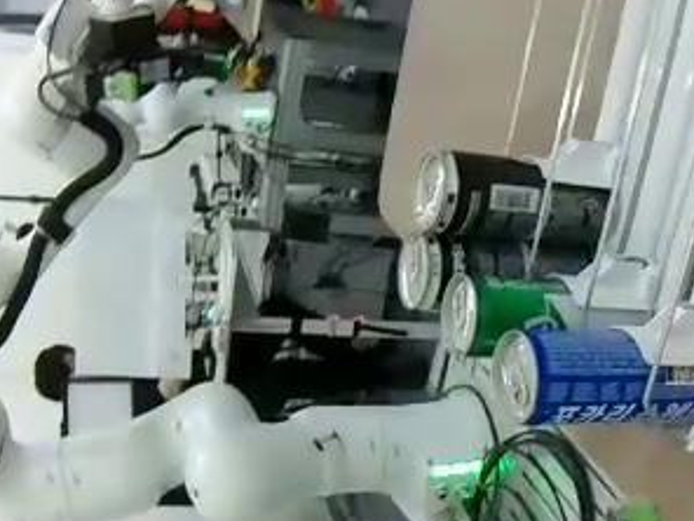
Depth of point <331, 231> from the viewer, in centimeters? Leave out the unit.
298.2
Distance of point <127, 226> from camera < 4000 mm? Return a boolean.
true
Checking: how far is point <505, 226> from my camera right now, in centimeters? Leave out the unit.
56.0
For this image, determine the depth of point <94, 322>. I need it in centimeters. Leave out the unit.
325.4
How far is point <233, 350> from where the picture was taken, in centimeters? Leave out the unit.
316.2
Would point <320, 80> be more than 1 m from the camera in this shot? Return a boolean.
true
